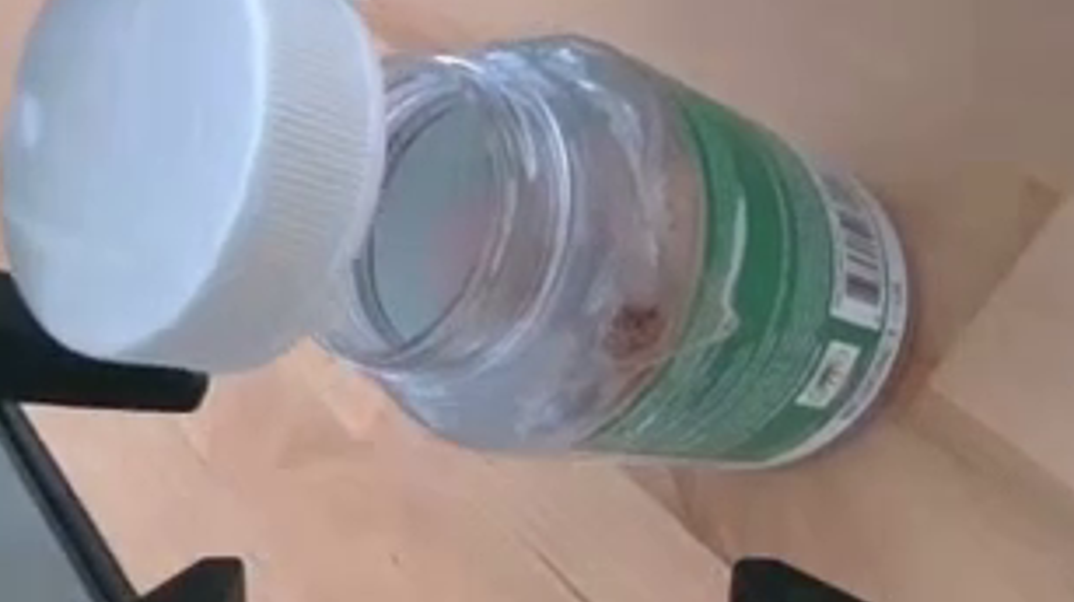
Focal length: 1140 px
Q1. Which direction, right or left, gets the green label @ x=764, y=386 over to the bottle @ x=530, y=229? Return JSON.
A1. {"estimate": "left"}

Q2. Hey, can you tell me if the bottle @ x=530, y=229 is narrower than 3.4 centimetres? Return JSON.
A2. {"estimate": false}

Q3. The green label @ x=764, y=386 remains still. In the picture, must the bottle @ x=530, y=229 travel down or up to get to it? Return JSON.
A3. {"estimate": "down"}

